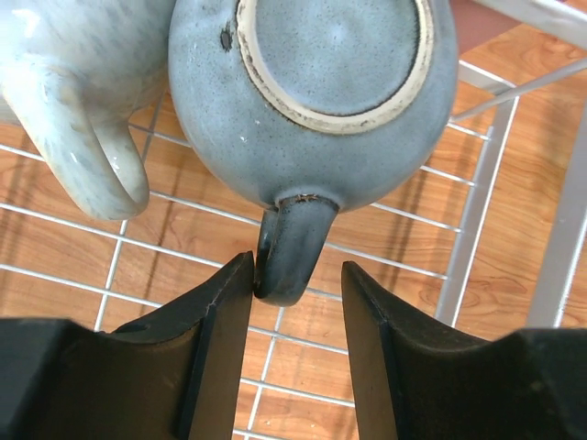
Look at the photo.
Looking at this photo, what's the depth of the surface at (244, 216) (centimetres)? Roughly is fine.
22

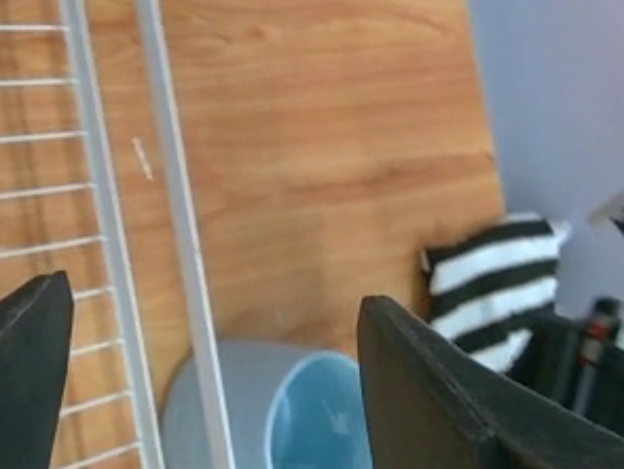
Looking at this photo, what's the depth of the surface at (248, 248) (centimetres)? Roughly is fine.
53

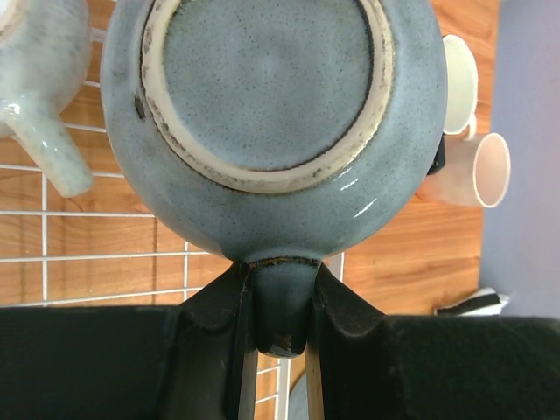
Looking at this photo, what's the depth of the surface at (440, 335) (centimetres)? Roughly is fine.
3

